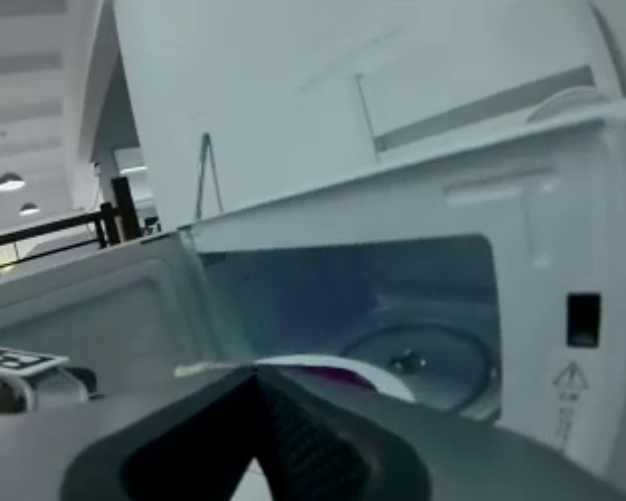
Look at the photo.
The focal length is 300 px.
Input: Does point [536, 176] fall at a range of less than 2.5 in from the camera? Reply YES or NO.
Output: NO
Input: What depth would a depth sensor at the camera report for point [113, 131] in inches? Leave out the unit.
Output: 133.3
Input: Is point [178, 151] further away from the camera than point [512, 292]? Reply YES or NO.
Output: YES
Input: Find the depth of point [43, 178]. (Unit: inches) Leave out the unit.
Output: 195.6
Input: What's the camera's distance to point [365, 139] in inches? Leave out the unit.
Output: 19.2
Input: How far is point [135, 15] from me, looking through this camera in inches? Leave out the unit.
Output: 40.6
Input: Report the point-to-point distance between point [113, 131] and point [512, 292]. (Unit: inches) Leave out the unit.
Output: 180.8
